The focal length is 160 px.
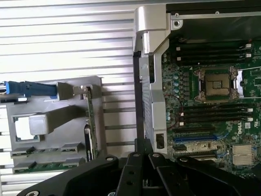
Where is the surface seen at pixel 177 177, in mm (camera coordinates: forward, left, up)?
(80, -24, -39)

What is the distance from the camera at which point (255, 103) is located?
1.153 feet

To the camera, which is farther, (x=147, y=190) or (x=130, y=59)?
(x=130, y=59)

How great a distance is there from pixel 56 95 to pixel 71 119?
0.191ft

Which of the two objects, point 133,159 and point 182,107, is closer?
point 133,159

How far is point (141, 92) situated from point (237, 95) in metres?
0.209

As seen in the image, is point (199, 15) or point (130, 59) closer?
point (199, 15)

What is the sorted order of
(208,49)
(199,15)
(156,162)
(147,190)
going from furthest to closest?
(208,49)
(199,15)
(156,162)
(147,190)

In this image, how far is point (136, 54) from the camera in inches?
13.00

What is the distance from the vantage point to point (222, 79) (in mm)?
349

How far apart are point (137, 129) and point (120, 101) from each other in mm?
76

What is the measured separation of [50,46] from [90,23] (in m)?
0.105

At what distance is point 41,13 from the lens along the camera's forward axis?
0.368 meters

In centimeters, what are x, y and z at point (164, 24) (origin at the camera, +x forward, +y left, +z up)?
(19.6, -4.2, 9.2)

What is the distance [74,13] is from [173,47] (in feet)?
0.789

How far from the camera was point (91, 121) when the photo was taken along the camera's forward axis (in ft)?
0.966

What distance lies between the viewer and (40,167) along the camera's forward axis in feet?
1.173

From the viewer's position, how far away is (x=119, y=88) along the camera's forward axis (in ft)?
1.222

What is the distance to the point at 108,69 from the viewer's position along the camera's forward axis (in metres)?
0.370

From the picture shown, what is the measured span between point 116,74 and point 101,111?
91 mm

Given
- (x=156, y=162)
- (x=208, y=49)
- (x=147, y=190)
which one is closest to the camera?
(x=147, y=190)

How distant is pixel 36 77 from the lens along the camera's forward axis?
0.370 m

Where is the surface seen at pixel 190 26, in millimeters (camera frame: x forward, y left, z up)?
(235, -89, 108)
